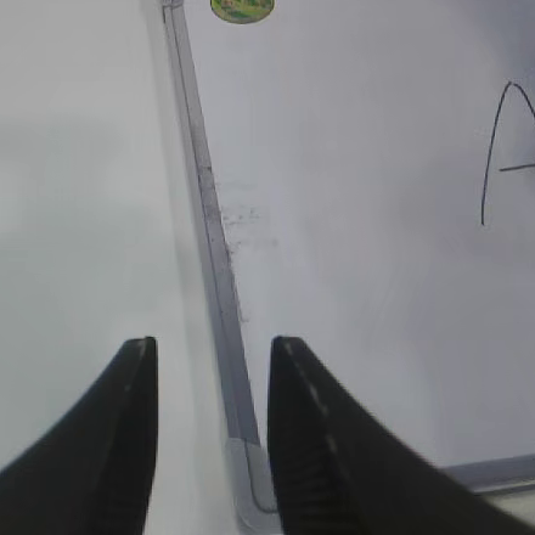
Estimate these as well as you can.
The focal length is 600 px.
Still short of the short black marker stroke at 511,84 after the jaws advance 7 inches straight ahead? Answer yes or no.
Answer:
Yes
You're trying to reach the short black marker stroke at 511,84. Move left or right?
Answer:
Right
